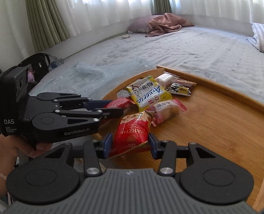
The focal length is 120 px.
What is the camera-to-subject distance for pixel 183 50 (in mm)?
484

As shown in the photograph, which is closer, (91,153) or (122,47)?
(91,153)

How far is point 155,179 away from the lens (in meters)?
0.051

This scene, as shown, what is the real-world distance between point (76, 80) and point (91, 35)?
0.741 m

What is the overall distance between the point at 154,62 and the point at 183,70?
0.387ft

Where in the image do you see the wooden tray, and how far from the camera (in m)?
[216,118], 0.187 m

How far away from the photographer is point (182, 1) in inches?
39.75

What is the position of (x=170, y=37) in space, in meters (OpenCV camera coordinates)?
(0.249, -0.438, 0.693)

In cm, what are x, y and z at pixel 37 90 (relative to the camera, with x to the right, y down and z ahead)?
(-48.3, -8.1, 50.7)

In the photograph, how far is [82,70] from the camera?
0.465m

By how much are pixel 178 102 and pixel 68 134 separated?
176 millimetres

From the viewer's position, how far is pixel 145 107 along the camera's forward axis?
0.237 metres

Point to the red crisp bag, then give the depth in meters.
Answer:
(133,133), 0.128 meters

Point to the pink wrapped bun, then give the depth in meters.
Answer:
(165, 109), 0.202 meters

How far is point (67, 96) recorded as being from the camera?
0.687ft

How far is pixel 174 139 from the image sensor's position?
0.598ft

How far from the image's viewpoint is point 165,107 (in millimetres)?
203

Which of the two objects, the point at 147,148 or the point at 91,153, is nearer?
the point at 91,153

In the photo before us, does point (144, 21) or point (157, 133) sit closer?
point (157, 133)

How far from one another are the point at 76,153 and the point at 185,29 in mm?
1227
